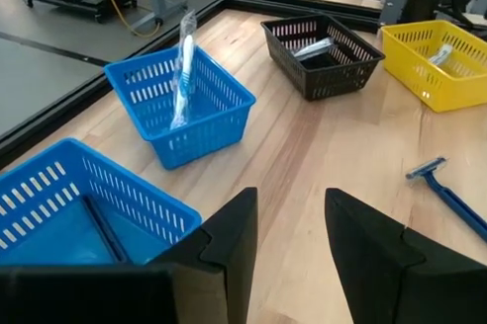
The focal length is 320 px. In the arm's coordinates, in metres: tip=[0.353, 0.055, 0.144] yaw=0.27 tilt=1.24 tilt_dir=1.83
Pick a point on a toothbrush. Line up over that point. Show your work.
Toothbrush: at (183, 78)
Spot straight below the gripper: below the picture
Error right in the picture ≈ -0.099 m
Error up in the picture ≈ 0.259 m
Picture right, in the arm's axes = (cos(yaw), sin(yaw)) = (cos(0.27), sin(0.27)) = (0.964, 0.267)
Picture up, in the arm's axes = (-sin(yaw), cos(yaw)) = (-0.267, 0.964)
Move = error right × picture right + error up × picture up = -0.099 × (0.964, 0.267) + 0.259 × (-0.267, 0.964) = (-0.165, 0.223) m
Goal = tip + move = (0.353, 0.055) + (-0.165, 0.223) = (0.188, 0.278) m
Distance to move = √((-0.165)² + 0.223²) = 0.277 m
Already lined up (within 0.02 m)? 0.277 ≥ 0.02, so no
